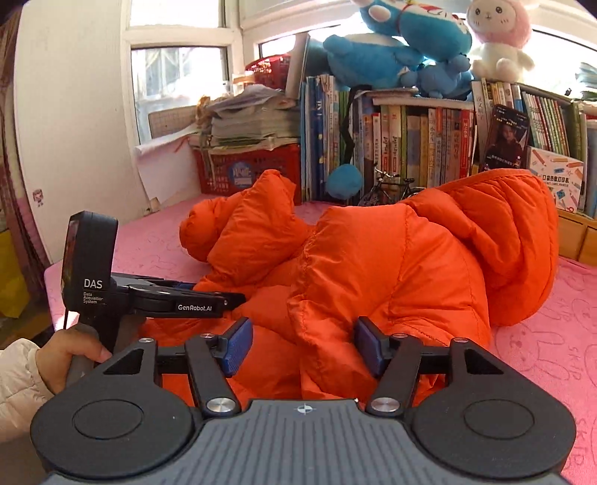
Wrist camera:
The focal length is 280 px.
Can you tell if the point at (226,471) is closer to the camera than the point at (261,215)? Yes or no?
yes
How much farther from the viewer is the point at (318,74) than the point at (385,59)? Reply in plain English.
by 94 millimeters
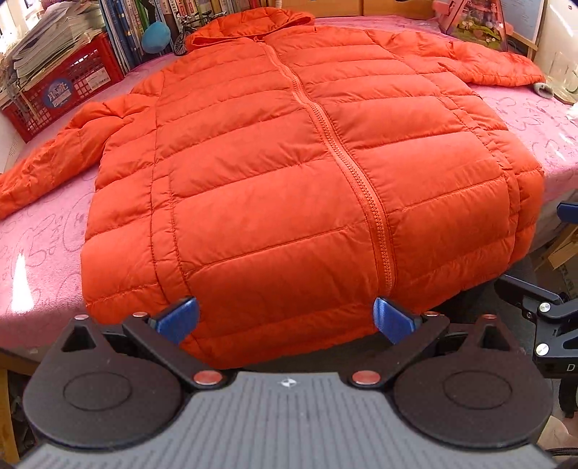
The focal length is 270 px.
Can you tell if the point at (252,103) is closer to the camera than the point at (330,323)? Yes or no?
no
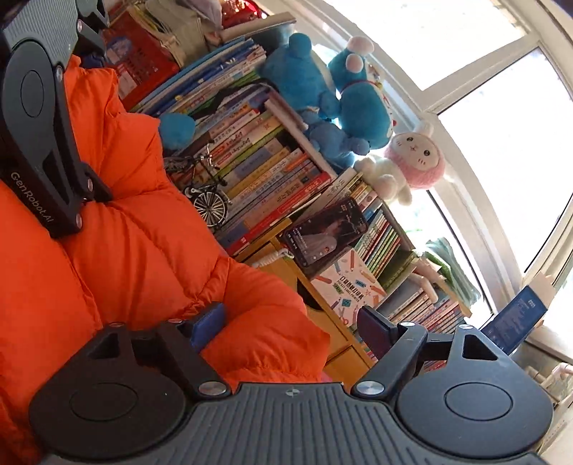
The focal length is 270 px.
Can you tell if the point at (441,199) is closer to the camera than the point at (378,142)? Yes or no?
no
